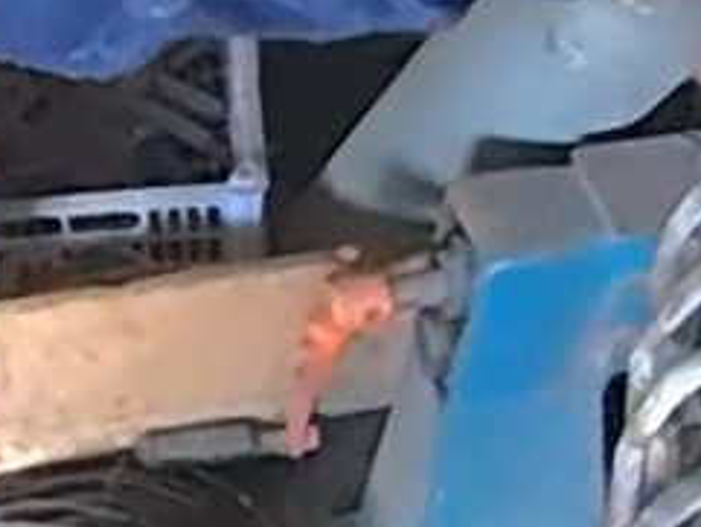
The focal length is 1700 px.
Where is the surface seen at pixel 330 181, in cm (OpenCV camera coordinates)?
(-1.6, -6.6, 139.1)

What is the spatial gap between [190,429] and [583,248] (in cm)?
40.5

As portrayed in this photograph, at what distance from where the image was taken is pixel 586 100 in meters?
1.15

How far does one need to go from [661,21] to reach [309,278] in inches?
14.55

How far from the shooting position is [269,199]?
141.6 cm

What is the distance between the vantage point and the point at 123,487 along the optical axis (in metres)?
1.36

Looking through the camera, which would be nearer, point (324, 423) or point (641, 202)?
point (641, 202)

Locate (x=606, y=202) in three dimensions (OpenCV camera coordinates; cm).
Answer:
(17.1, -4.1, 112.9)

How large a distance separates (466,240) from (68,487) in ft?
1.43

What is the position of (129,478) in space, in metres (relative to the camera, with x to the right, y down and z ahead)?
(-0.175, 0.171, 1.377)

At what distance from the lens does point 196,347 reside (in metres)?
1.33

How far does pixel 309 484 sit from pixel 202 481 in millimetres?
88

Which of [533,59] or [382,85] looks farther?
[382,85]

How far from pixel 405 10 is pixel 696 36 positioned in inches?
31.49

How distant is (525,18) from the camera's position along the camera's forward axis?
3.675ft

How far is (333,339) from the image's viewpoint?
119.5cm

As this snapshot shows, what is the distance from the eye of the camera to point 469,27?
3.877ft

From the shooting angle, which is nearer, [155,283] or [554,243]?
[554,243]

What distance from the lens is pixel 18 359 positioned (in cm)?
131.2

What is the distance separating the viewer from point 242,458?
1401mm

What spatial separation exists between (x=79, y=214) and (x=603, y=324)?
0.44m
